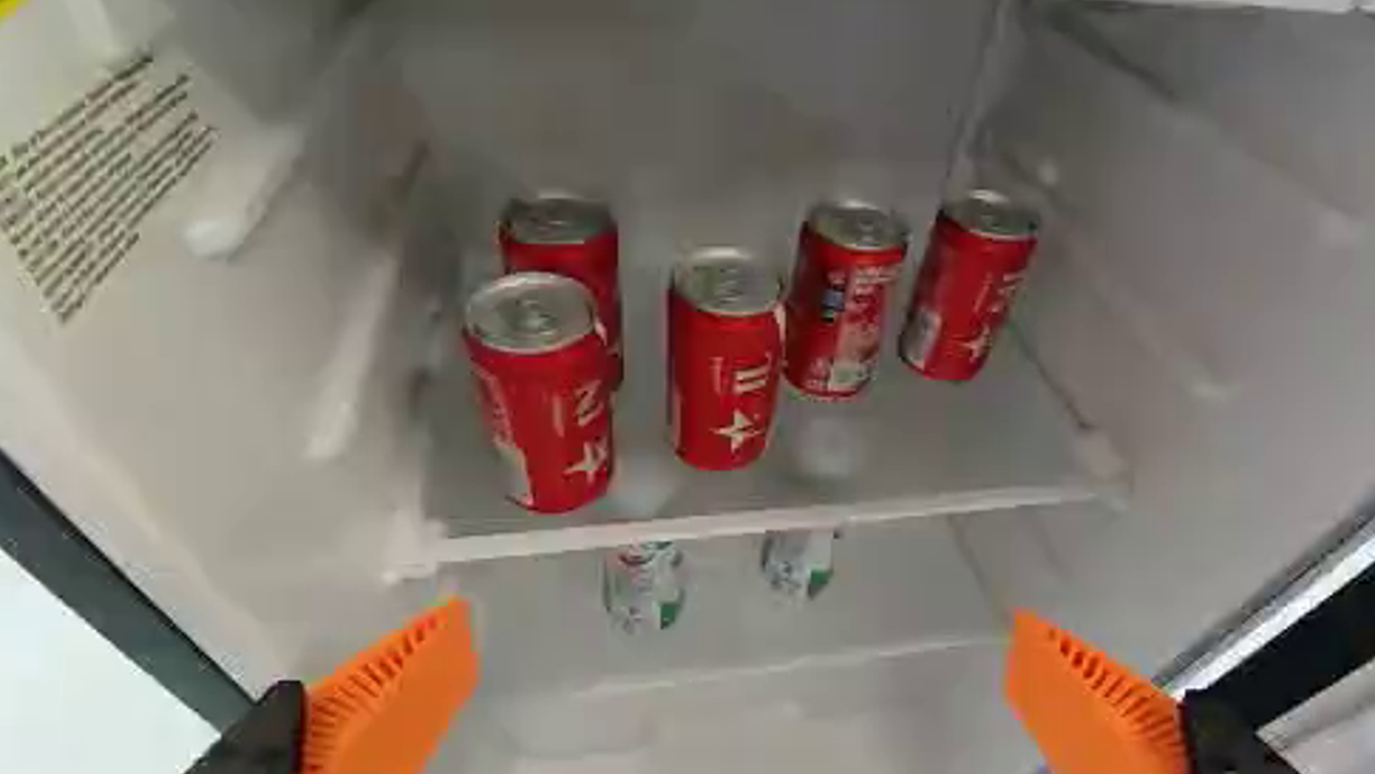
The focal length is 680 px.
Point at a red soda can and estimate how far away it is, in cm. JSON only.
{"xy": [534, 335], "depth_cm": 26.9}
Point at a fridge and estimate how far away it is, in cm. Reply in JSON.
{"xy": [205, 52], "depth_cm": 18.9}
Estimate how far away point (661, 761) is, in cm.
62.5
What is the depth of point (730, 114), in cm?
44.4
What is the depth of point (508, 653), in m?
0.447
